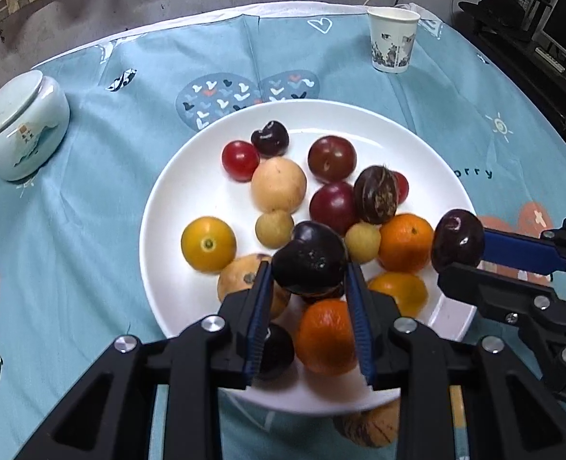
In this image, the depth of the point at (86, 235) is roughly 21.8 centimetres.
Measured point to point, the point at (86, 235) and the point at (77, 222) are 2.0 centimetres apart.
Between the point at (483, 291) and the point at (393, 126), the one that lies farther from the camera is the point at (393, 126).
